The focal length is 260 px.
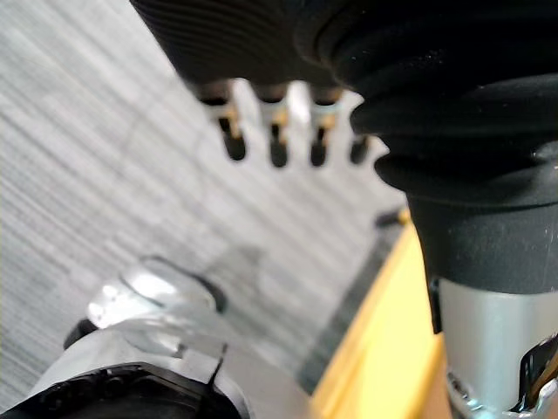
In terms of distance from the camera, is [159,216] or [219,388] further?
[159,216]

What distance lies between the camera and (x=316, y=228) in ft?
2.204

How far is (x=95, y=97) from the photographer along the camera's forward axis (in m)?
0.524

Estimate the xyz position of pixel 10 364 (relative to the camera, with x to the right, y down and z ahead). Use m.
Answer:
(-0.450, 0.236, 0.419)

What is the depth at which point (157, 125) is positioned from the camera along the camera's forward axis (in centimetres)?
55.9

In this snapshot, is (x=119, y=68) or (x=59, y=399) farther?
(x=119, y=68)

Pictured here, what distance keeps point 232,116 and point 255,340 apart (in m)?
0.538

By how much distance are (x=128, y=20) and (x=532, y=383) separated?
795mm

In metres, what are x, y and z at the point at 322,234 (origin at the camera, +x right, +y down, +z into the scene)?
(0.090, 0.040, 0.675)

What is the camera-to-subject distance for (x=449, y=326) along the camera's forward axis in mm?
68

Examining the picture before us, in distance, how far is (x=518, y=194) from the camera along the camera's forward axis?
0.149ft

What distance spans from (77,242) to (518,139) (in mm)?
609

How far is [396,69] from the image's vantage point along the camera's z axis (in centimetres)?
5.1

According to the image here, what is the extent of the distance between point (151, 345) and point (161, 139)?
0.513 m

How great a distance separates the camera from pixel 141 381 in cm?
12.5

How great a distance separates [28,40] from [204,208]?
17.80 inches

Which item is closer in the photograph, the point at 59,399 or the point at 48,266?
the point at 59,399

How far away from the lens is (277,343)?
586 millimetres

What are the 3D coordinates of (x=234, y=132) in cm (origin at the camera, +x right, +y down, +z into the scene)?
(-2.8, -4.6, 14.1)

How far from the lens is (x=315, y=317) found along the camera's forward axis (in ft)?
2.074

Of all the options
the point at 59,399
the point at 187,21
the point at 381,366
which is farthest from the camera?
the point at 381,366

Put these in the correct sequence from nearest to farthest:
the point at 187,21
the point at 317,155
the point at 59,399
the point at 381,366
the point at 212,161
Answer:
the point at 187,21
the point at 59,399
the point at 317,155
the point at 381,366
the point at 212,161

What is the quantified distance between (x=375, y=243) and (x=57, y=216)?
2.345ft
